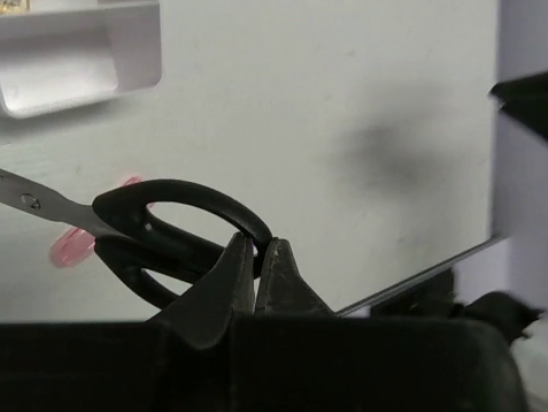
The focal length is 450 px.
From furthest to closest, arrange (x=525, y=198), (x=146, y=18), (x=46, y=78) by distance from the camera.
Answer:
(x=525, y=198) → (x=46, y=78) → (x=146, y=18)

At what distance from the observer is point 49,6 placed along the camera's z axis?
0.301 meters

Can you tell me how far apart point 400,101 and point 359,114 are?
0.079 metres

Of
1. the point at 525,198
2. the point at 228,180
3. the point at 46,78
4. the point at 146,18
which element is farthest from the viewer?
the point at 525,198

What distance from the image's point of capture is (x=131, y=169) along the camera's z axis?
1.167ft

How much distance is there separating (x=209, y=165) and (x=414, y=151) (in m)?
0.309

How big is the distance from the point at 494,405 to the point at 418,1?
60.8cm

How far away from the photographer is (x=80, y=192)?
33.5 centimetres

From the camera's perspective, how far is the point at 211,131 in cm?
39.6

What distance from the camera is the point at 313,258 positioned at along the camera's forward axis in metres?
0.498

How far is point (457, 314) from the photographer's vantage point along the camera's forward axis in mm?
565

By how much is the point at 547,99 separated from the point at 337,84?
0.210 metres

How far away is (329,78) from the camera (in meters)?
0.474

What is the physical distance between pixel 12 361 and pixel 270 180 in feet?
1.358

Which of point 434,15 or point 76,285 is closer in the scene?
point 76,285

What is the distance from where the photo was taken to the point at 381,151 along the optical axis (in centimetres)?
54.7

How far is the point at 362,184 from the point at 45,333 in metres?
0.514

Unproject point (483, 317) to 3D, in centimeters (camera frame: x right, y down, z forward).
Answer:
(24.5, 13.0, 52.5)

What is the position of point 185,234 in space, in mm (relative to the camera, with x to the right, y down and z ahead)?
(-31, 10, 158)

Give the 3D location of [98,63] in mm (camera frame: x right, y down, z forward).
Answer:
(-128, -103, 326)

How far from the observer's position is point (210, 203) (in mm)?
142

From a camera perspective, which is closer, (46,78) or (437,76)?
(46,78)

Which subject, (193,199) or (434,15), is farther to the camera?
(434,15)
